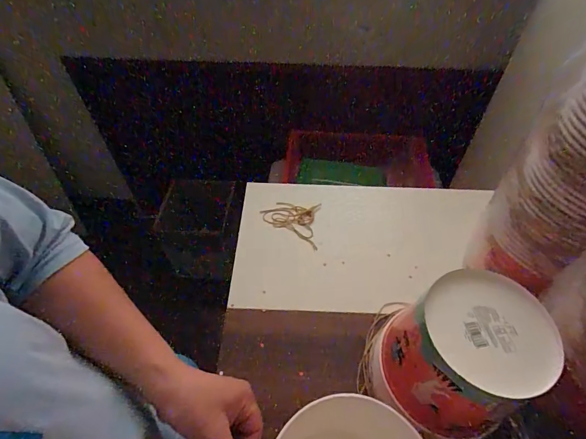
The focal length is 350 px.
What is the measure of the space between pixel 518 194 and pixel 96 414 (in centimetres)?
50.8

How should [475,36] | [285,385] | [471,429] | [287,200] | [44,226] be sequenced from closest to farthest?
[44,226], [471,429], [285,385], [287,200], [475,36]

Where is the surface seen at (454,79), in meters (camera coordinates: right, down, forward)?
(0.505, -0.438, 1.081)

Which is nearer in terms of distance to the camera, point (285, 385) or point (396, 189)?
point (285, 385)

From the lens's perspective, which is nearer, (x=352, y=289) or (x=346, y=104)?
(x=352, y=289)

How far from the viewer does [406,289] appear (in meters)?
0.582

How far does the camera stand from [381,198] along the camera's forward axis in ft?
2.347

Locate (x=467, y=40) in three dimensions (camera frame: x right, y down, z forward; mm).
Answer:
(493, -507, 977)

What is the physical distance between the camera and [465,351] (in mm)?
338

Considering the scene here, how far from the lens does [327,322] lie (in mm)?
549

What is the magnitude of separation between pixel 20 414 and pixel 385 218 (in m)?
0.609

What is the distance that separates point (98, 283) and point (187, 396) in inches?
5.53

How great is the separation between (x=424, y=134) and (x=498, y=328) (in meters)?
0.968

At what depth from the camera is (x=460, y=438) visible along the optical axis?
0.392 meters

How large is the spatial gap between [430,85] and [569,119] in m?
0.780

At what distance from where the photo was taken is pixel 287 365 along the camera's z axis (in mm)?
510

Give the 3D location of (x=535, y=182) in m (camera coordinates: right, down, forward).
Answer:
(0.294, -0.045, 0.420)

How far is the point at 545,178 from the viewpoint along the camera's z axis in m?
0.405

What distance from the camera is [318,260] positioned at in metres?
0.616

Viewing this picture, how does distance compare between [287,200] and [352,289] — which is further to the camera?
[287,200]

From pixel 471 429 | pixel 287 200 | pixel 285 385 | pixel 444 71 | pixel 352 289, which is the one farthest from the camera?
pixel 444 71

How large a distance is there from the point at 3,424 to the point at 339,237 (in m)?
0.533

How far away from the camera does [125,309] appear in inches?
13.51
